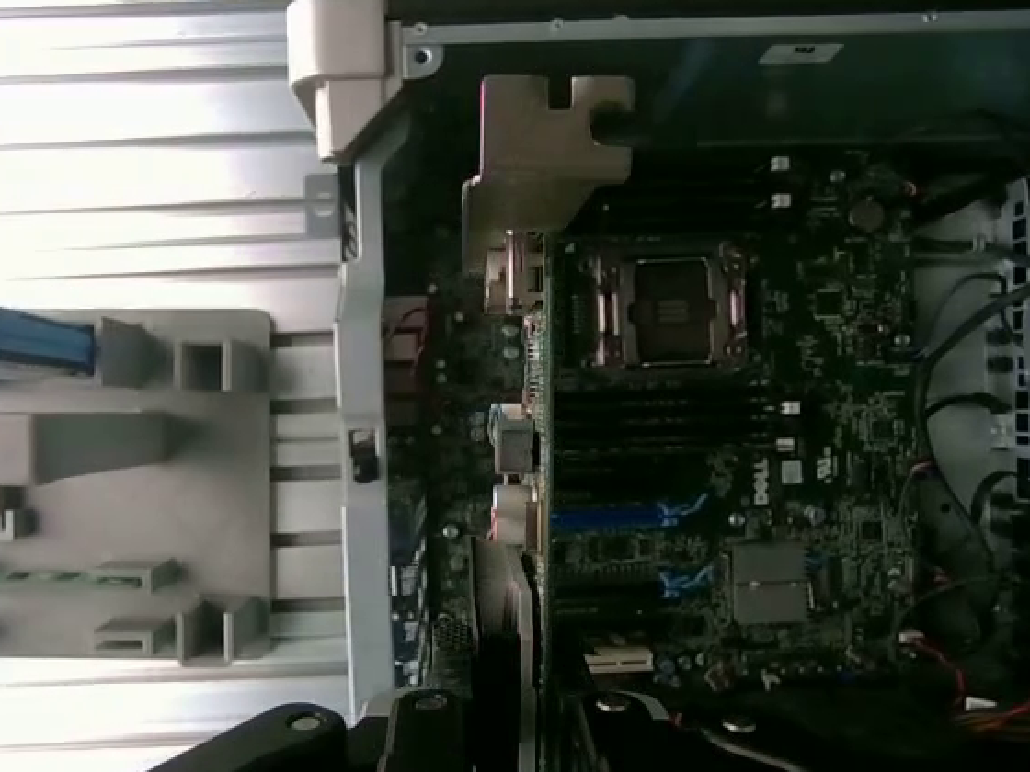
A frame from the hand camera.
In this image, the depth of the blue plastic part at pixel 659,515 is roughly 0.409 m.
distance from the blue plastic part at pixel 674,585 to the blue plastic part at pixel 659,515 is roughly 0.040 m
